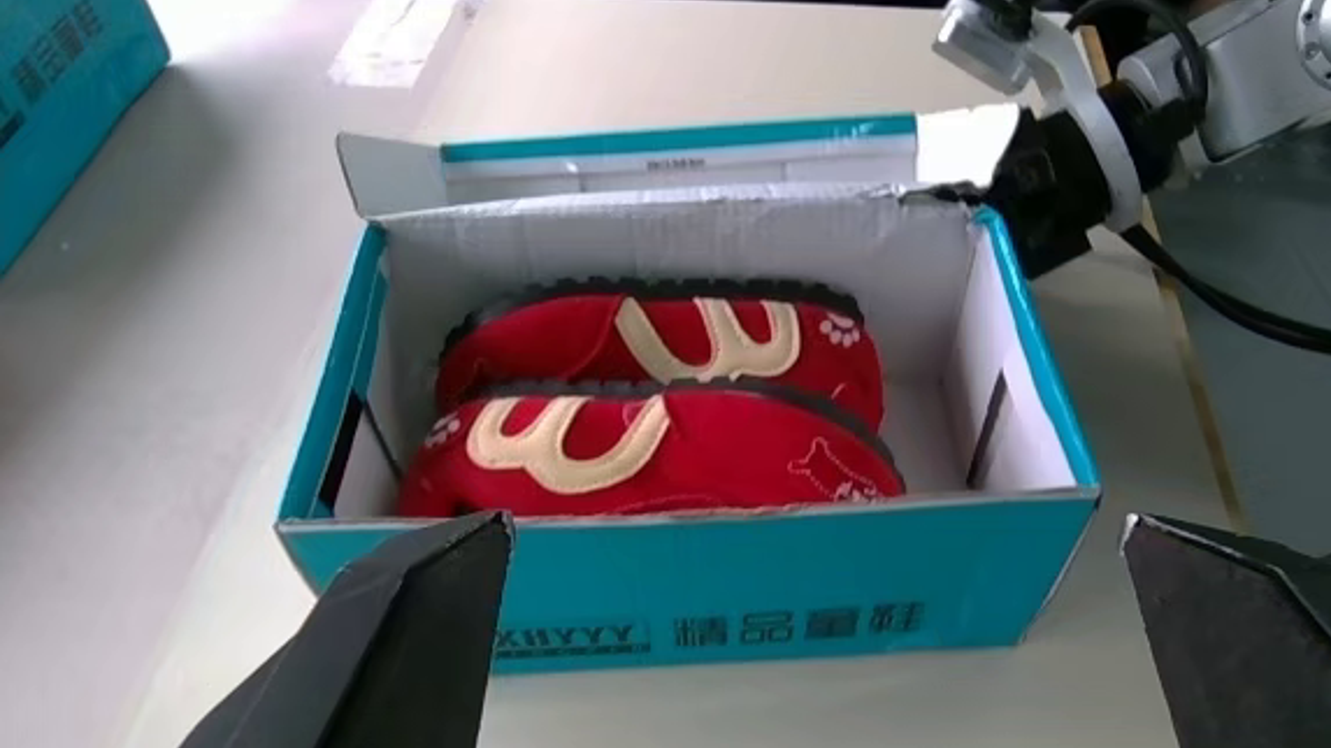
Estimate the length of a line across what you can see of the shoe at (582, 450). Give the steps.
Actual size ≈ 14.5 cm
Edge pixels: (420, 455), (882, 443)
Apparent size = sqrt((882 - 420)^2 + (455 - 443)^2) = 462 px
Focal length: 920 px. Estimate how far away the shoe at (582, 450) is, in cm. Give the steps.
Distance = focal length * actual size / apparent size = 920 * 14.5 / 462 = 28.9 cm
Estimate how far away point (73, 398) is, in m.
0.366
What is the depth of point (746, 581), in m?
0.255
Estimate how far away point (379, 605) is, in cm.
7.4
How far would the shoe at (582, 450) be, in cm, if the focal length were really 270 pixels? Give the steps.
Distance = focal length * actual size / apparent size = 270 * 14.5 / 462 = 8.5 cm
